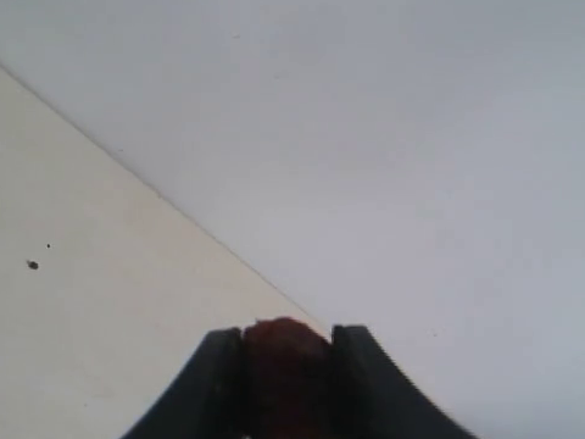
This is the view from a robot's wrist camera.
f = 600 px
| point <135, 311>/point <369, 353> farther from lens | Point <135, 311> |
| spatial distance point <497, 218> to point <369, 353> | 40.6 cm |
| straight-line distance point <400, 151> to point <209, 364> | 34.3 cm |
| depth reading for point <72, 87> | 37.2 cm |
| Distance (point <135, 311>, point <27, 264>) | 7.8 cm |
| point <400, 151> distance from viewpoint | 42.2 cm |
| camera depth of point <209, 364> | 10.0 cm |
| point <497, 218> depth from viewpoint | 48.0 cm |
